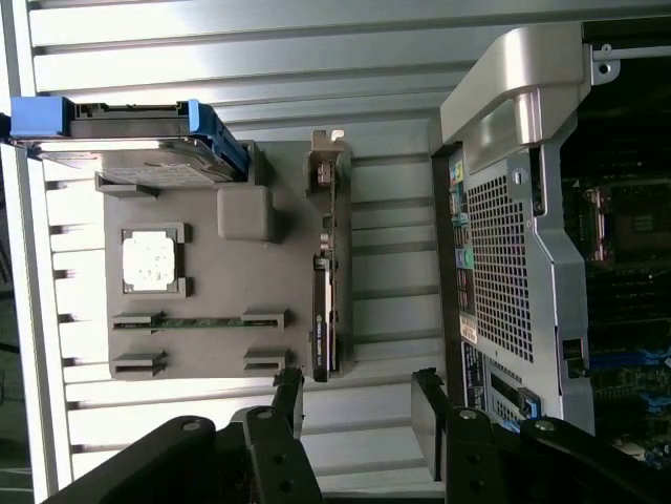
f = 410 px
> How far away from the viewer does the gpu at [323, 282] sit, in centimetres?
It's 29.0cm away.
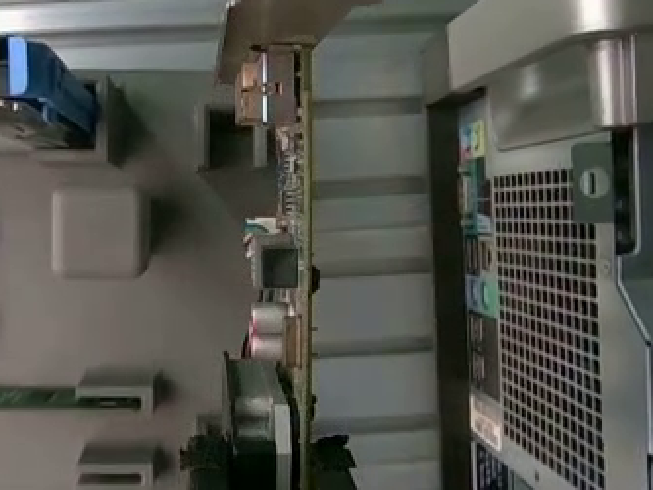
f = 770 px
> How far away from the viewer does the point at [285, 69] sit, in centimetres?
It's 15.0cm away.
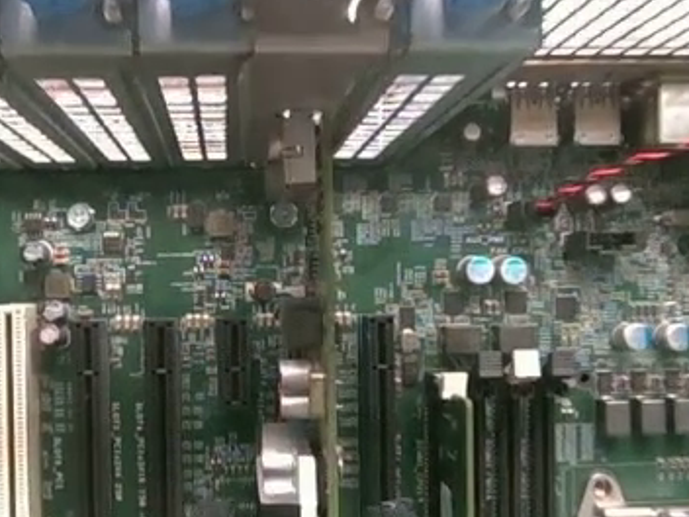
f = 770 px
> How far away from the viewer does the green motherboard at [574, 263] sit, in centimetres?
It's 23.6cm away.
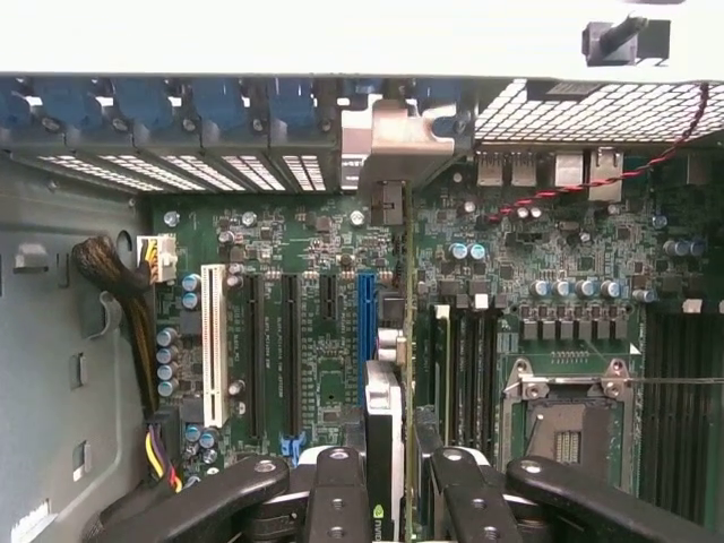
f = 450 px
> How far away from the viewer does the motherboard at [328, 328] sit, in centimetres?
It's 24.7cm away.
